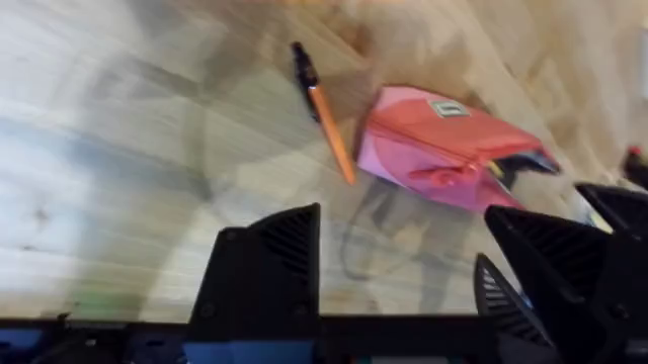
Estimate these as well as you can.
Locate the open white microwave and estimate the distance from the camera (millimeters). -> can't see any open white microwave
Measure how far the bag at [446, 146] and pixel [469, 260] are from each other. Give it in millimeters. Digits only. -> 391
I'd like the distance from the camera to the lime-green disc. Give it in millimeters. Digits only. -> can't see any lime-green disc
